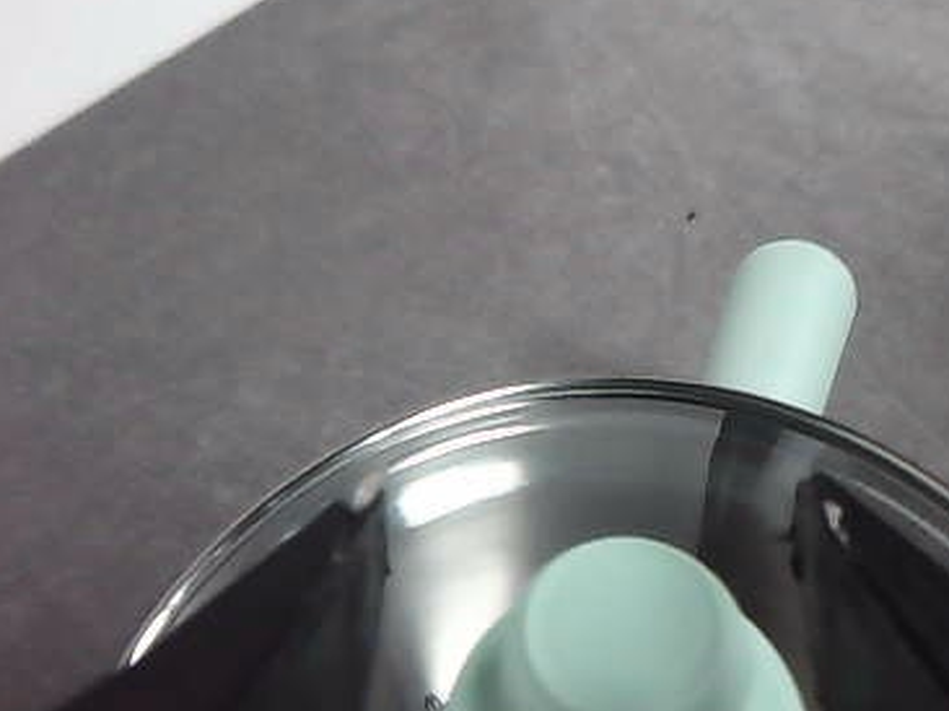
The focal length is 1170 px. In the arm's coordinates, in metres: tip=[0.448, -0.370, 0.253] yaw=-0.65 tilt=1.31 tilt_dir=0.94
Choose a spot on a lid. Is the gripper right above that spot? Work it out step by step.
Lid: at (623, 691)
Going straight down, the gripper lands at: (618, 685)
Gap right in the picture: about 0.000 m
Gap up in the picture: about 0.000 m
Picture right, in the arm's axes = (cos(yaw), sin(yaw)) = (cos(-0.65), sin(-0.65)) = (0.796, -0.605)
Picture up, in the arm's axes = (-sin(yaw), cos(yaw)) = (0.605, 0.796)
Move = gap right * picture right + gap up * picture up = 0.000 * (0.796, -0.605) + 0.000 * (0.605, 0.796) = (0.000, 0.000) m
New position = tip + move = (0.448, -0.370) + (0.000, 0.000) = (0.448, -0.370) m
Distance to move = sqrt(0.000^2 + 0.000^2) = 0.000 m
Lined up (within 0.02 m)? 0.000 < 0.02, so yes
